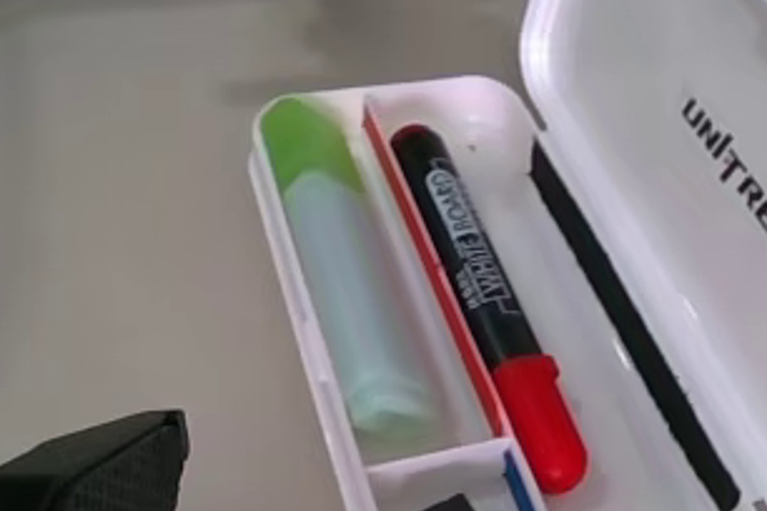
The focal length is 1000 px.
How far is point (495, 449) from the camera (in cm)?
24.7
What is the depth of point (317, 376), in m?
0.26
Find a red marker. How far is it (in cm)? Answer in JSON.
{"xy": [525, 371], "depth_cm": 25.8}
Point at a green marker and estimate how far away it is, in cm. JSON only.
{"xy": [379, 376], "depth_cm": 26.3}
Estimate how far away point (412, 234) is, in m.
0.30
